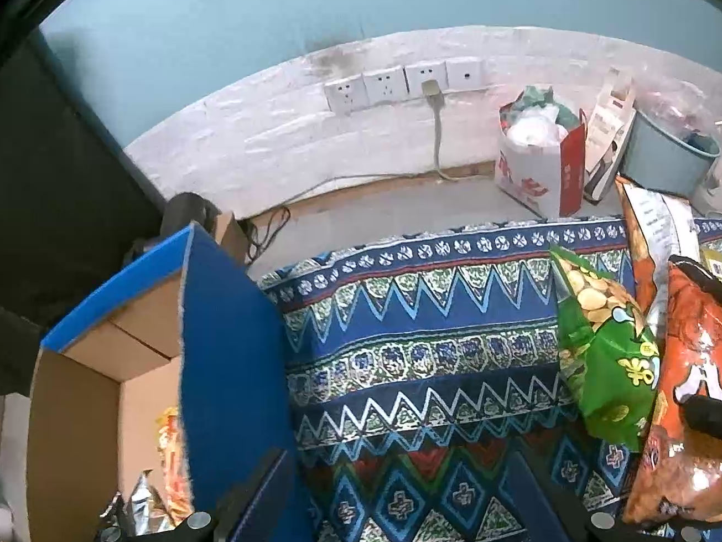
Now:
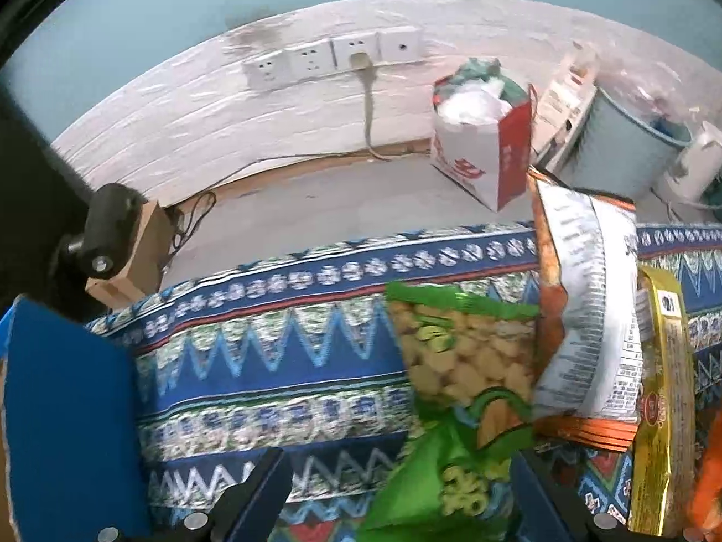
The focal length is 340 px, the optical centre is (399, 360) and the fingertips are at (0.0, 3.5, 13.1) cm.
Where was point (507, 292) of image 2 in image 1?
[609, 264]
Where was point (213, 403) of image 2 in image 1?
[393, 339]
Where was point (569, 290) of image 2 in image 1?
[655, 259]
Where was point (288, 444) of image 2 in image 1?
[464, 372]
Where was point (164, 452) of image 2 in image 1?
[325, 392]
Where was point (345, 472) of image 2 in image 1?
[512, 395]
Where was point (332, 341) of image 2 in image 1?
[491, 294]
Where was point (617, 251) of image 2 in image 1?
[684, 230]
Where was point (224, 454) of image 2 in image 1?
[405, 382]
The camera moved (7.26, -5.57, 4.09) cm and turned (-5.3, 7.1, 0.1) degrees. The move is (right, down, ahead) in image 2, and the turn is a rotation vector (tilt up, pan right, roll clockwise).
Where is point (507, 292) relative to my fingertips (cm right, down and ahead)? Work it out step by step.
In image 1: (609, 264)
Lens distortion: too large to triangulate
Depth ≈ 18.9 cm
Right of the camera ≈ 6.3 cm
Down from the camera ≈ -4.0 cm
Offset = (right, down, depth) - fingertips = (6.3, -4.0, 18.9) - (0.0, 3.5, 13.1) = (6.3, -7.5, 5.8) cm
Between the fingers? no
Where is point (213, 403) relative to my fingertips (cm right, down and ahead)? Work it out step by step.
In image 1: (393, 339)
Lens distortion: too large to triangulate
Depth ≈ 16.7 cm
Right of the camera ≈ -10.3 cm
Down from the camera ≈ 2.4 cm
Offset = (right, down, depth) - fingertips = (-10.3, 2.4, 16.7) - (0.0, 3.5, 13.1) = (-10.3, -1.1, 3.6) cm
Between the fingers? no
